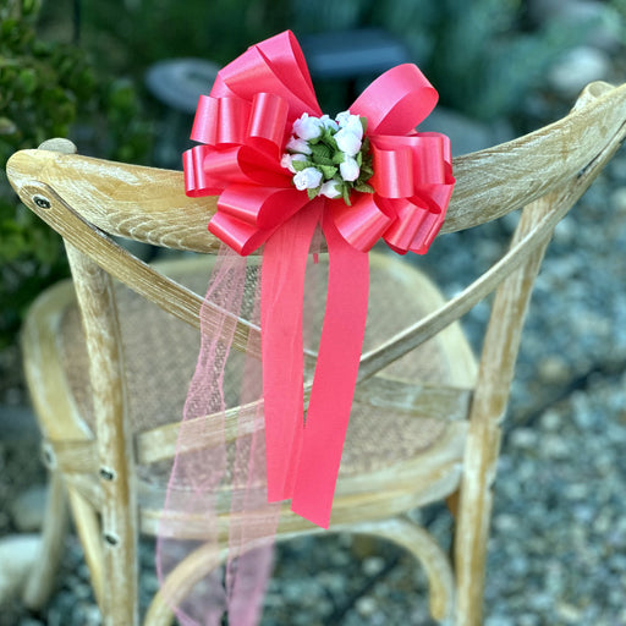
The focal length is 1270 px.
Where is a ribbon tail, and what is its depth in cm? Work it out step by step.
Location: (333, 378)
Edges: (313, 522), (333, 221)
Apparent size = sqrt((333 - 313)**2 + (522 - 221)**2) = 302 px
Physical size ~ 23.1 cm
Depth = focal length * physical size / apparent size = 1270 * 23.1 / 302 = 97.1 cm
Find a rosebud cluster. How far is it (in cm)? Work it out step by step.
Location: (329, 155)
Edges: (294, 130), (373, 190)
Apparent size = sqrt((373 - 294)**2 + (190 - 130)**2) = 99 px
Physical size ~ 6.9 cm
Depth = focal length * physical size / apparent size = 1270 * 6.9 / 99 = 88.5 cm
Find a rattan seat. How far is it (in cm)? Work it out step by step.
Location: (179, 355)
Edges: (28, 329), (468, 384)
Apparent size = sqrt((468 - 28)**2 + (384 - 329)**2) = 443 px
Physical size ~ 44.9 cm
Depth = focal length * physical size / apparent size = 1270 * 44.9 / 443 = 128.7 cm
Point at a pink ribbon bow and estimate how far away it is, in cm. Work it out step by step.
Location: (290, 230)
Edges: (290, 32), (312, 520)
Apparent size = sqrt((312 - 290)**2 + (520 - 32)**2) = 488 px
Physical size ~ 34.6 cm
Depth = focal length * physical size / apparent size = 1270 * 34.6 / 488 = 90.0 cm
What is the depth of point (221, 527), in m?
1.137
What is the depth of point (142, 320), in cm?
132.6
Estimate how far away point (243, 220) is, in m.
0.885
